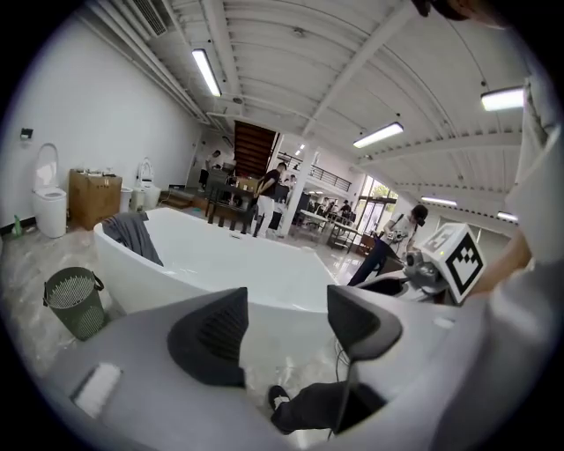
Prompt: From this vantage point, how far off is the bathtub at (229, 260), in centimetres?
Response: 101.6 centimetres from the camera.

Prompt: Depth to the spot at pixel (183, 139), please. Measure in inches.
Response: Close to 114.0 inches.

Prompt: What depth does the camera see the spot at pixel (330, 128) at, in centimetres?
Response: I'd estimate 251.7 centimetres.

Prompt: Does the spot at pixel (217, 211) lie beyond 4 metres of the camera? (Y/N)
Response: N

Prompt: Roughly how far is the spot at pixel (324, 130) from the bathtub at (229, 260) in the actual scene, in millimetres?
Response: It's about 3410 millimetres.

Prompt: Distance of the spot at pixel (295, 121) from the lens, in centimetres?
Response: That's 276.7 centimetres.

